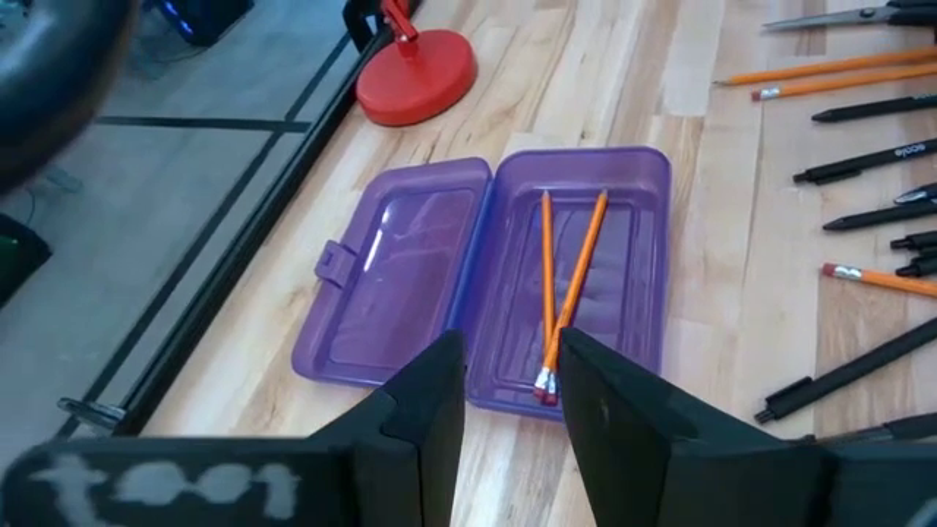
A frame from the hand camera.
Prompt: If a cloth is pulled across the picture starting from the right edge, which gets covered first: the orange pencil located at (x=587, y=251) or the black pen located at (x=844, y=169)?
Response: The black pen

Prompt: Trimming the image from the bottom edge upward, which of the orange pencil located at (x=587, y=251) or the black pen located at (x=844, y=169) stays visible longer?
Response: The black pen

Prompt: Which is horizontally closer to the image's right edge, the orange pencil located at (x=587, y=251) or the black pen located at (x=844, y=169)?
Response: The black pen

